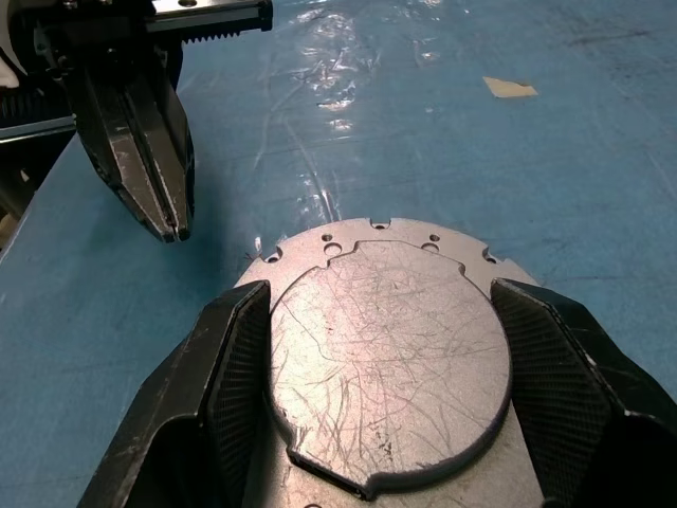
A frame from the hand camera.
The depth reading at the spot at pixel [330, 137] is 0.237 m.
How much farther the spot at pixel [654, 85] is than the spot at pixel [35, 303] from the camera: 0.058 m.
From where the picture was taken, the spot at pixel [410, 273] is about 0.102 m away.
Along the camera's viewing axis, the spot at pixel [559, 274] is 0.156 m out.
